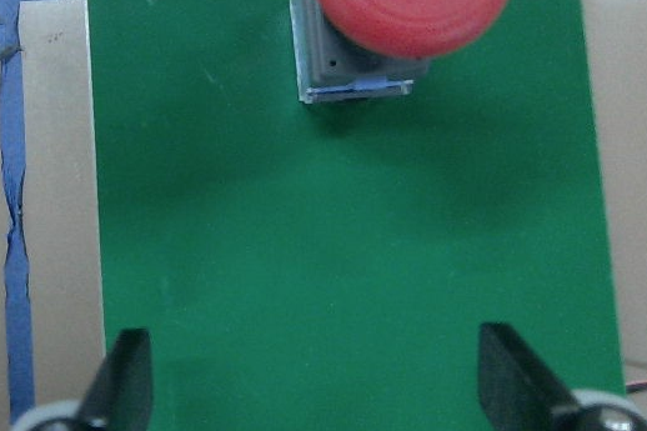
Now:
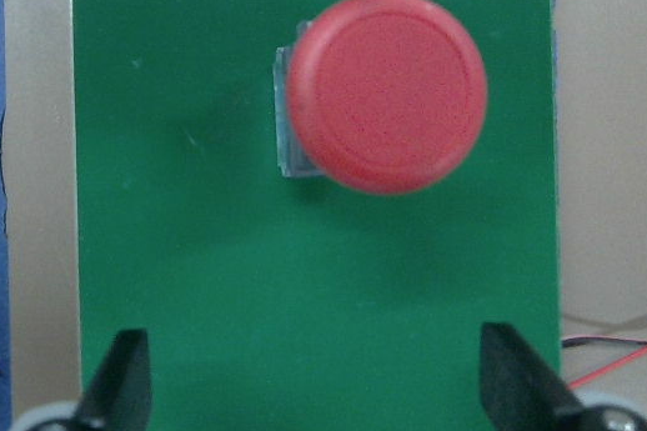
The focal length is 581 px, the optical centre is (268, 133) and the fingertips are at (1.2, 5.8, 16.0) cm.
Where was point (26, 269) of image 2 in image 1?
[50, 333]
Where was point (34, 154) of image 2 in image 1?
[55, 213]
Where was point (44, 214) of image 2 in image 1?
[66, 275]
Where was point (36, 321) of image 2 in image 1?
[61, 385]
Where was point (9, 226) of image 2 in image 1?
[31, 290]
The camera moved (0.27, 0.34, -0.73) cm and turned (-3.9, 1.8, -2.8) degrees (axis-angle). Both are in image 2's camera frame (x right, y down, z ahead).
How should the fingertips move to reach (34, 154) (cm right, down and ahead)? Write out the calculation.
Same point in image 1: (55, 213)
Lens distortion: small
Corrected for the turn = (55, 213) rotated by (3.9, -1.8, 2.8) degrees = (33, 163)
Disparity in y = 163 − 154 = 9 px, too small to triangulate
Depth ≈ 24.0 cm
Right of the camera = (x − centre x) × depth / focal length = (34 − 268) × 24.0 / 581 = -9.7 cm
Down from the camera = (y − centre y) × depth / focal length = (154 − 133) × 24.0 / 581 = 0.9 cm
Offset = (right, down, depth) − fingertips = (-9.7, 0.9, 24.0) − (1.2, 5.8, 16.0) = (-10.9, -4.9, 8.0) cm
Between the fingers? no
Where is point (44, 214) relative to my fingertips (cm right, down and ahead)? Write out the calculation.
Same point in image 1: (66, 275)
Lens distortion: small
Corrected for the turn = (66, 275) rotated by (3.9, -1.8, 2.8) degrees = (42, 225)
Disparity in y = 225 − 214 = 11 px
Pixels from centre = 225 − 133 = 92 px
Depth = (focal length × move down − pixels from centre × move ahead) / disparity = (581 × 0.34 − 92 × (-0.73)) / 11 = (197.54 − (-67.16)) / 11 = 264.7 / 11 = 24.1 cm
Right of the camera = (x − centre x) × depth / focal length = (44 − 268) × 24.1 / 581 = -9.3 cm
Down from the camera = (y − centre y) × depth / focal length = (214 − 133) × 24.1 / 581 = 3.4 cm
Offset = (right, down, depth) − fingertips = (-9.3, 3.4, 24.1) − (1.2, 5.8, 16.0) = (-10.5, -2.4, 8.1) cm
Between the fingers? no
